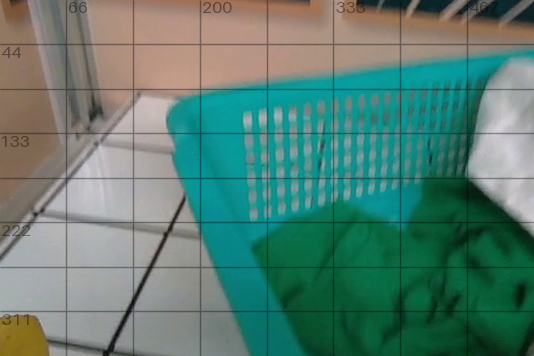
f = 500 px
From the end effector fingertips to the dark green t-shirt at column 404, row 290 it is 229 mm.
